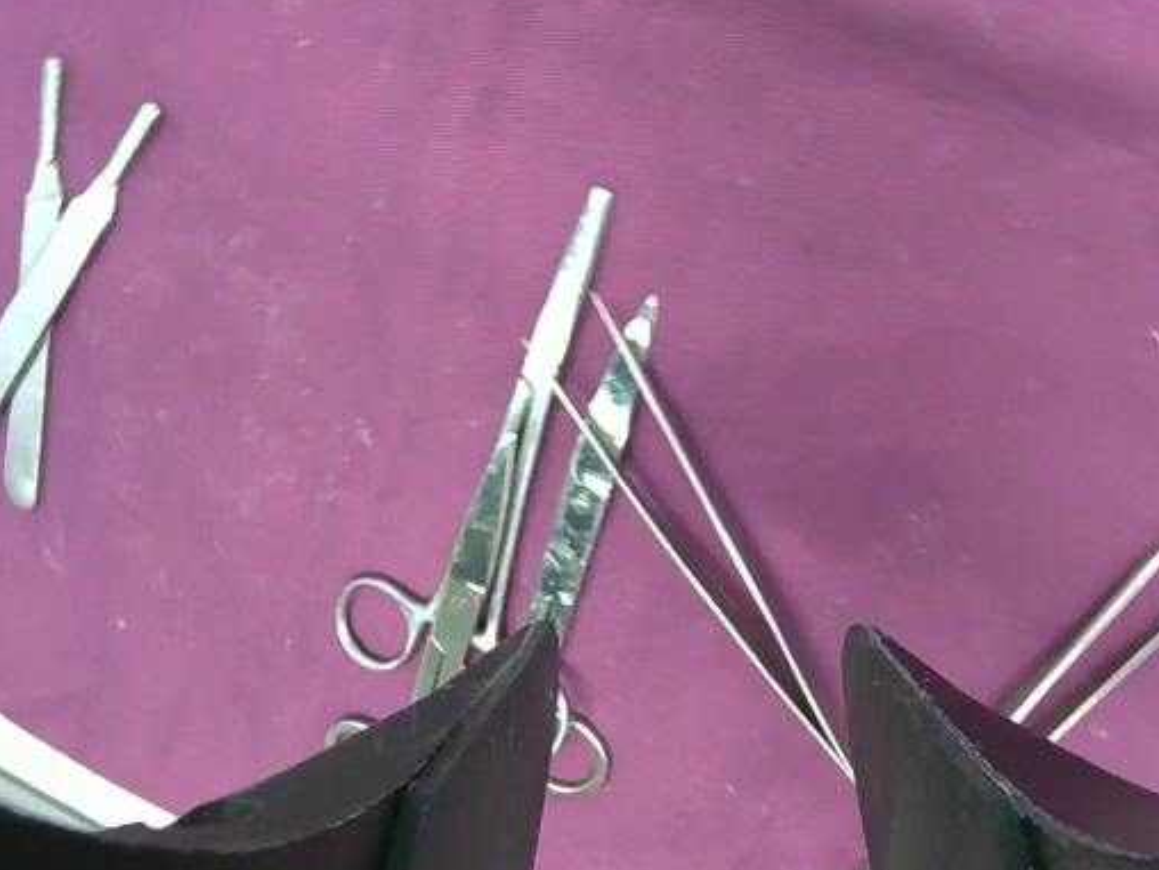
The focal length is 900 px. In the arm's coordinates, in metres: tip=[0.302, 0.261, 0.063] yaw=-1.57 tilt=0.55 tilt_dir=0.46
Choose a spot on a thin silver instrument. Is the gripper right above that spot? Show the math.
Thin silver instrument: pixel (46, 197)
Spot straight below the gripper: (763, 534)
Offset right in the image ≈ -0.172 m
Offset up in the image ≈ 0.067 m
Image right, in the arm's axes = (cos(yaw), sin(yaw)) = (cos(-1.57), sin(-1.57)) = (0.001, -1.000)
Image up, in the arm's axes = (-sin(yaw), cos(yaw)) = (1.000, 0.001)
Move = offset right * image right + offset up * image up = -0.172 * (0.001, -1.000) + 0.067 * (1.000, 0.001) = (0.067, 0.172) m
Target = tip + move = (0.302, 0.261) + (0.067, 0.172) = (0.369, 0.433) m
Distance to move = sqrt(0.067^2 + 0.172^2) = 0.185 m
Lined up (within 0.02 m)? 0.185 >= 0.02, so no
